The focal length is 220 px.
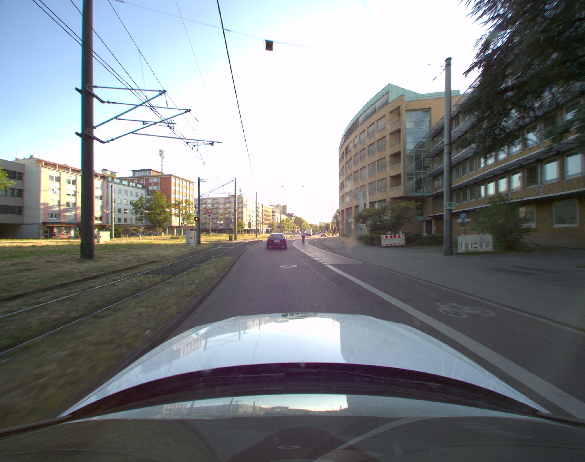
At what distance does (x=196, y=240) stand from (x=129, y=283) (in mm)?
13773

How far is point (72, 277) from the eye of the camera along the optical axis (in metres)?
6.38

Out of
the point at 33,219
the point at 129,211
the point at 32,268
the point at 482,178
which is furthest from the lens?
the point at 129,211

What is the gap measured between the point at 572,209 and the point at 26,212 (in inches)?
3557

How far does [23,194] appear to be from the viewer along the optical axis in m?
51.4

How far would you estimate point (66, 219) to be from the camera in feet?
180

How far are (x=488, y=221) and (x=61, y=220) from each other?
3149 inches

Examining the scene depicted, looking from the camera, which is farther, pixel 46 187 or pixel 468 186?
pixel 46 187

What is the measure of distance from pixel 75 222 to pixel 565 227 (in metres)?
85.9

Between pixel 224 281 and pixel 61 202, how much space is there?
72.9 meters

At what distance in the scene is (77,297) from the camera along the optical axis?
4.91m

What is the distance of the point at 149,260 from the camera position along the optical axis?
33.5 ft

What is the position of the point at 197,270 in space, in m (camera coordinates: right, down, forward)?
(-3.68, 1.49, 8.17)

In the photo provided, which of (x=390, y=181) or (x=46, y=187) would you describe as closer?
(x=390, y=181)

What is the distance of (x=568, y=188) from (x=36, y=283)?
2611 centimetres

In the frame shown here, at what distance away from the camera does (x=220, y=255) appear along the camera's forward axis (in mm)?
12949

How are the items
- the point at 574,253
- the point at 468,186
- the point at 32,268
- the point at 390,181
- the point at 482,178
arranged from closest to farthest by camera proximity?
1. the point at 32,268
2. the point at 574,253
3. the point at 482,178
4. the point at 468,186
5. the point at 390,181

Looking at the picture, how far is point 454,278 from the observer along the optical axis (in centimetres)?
655

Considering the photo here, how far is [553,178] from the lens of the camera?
15337 millimetres

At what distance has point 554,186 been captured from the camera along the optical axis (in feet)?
50.0

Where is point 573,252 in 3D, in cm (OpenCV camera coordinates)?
(1469, 118, 1161)

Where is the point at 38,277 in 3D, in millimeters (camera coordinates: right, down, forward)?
(-6973, 1265, 5923)

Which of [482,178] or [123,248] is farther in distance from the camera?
[482,178]
